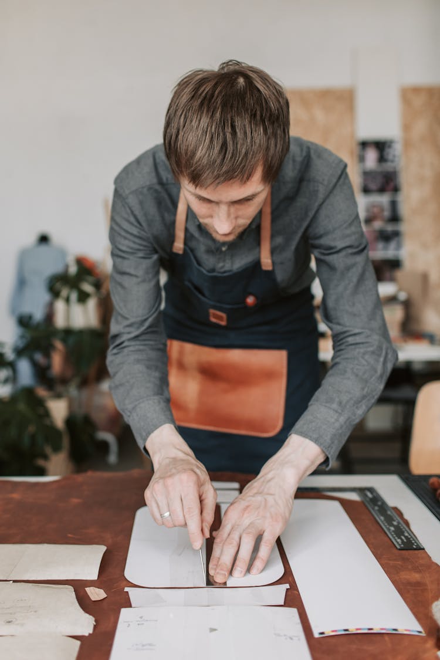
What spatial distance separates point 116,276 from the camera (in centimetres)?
125

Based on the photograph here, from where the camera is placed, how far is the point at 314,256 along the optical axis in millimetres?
1233

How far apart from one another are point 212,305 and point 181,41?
4338 mm

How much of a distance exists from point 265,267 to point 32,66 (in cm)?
460

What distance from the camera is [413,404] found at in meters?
3.17

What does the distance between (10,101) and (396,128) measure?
125 inches

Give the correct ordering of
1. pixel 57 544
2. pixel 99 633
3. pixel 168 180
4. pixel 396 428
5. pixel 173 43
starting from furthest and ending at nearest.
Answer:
1. pixel 173 43
2. pixel 396 428
3. pixel 168 180
4. pixel 57 544
5. pixel 99 633

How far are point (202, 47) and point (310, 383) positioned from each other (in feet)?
14.2

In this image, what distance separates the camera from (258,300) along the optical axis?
4.47 ft

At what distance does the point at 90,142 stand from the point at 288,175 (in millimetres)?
4299

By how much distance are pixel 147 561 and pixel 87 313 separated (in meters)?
3.13

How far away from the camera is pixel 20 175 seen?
5184mm

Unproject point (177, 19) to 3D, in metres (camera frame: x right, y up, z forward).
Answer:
(-0.34, 2.51, 5.00)

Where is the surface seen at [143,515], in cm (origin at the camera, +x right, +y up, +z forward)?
(-14, -34, 112)

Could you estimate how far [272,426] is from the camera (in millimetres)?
1428

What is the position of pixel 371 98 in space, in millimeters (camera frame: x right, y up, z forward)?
(1233, 1880, 5020)

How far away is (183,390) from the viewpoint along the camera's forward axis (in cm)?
147

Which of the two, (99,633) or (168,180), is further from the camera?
(168,180)

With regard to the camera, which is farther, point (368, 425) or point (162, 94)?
point (162, 94)

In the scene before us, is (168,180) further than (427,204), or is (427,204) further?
(427,204)

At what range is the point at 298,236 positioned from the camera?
49.1 inches

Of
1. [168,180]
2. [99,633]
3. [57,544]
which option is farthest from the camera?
[168,180]

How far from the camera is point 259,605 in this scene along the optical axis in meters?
0.83
